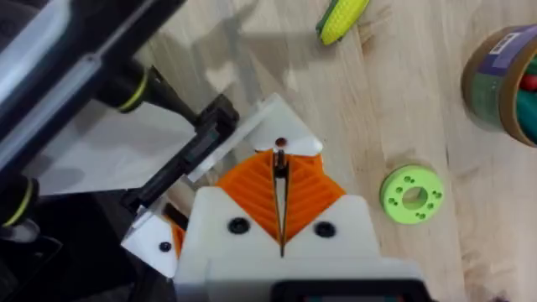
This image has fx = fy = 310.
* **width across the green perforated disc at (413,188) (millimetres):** 92
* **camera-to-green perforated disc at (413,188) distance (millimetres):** 456
